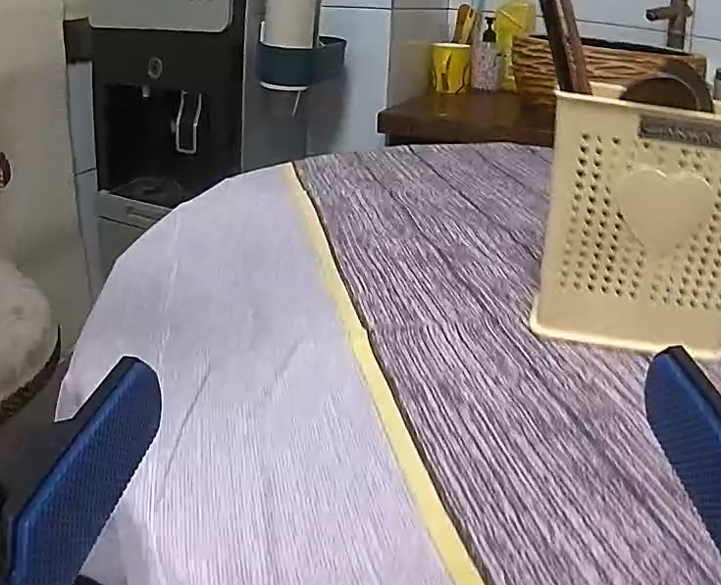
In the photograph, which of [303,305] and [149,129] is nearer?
[303,305]

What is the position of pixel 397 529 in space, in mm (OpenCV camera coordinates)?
(14, 99, 235)

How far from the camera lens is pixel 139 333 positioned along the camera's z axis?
14.02 inches

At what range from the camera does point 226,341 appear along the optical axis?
356mm

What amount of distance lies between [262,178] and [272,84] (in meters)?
0.350

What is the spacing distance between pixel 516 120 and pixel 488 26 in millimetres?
338

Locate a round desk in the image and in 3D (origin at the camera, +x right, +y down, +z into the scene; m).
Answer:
(596, 506), at (0.102, 0.099, 0.243)

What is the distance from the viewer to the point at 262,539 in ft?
0.749

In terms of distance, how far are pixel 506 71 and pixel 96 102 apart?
0.846 metres

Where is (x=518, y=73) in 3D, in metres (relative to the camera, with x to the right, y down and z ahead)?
(0.290, -0.396, 1.022)

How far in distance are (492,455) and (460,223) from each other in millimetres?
300

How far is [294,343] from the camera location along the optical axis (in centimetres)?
35.9

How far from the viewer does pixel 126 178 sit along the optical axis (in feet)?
3.433

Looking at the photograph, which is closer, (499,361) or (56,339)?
(499,361)

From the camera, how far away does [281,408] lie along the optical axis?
305 millimetres

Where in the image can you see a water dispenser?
[180,74]

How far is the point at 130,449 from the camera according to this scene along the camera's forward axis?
0.102m

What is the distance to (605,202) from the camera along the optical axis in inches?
12.52

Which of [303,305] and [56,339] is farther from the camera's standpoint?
[56,339]
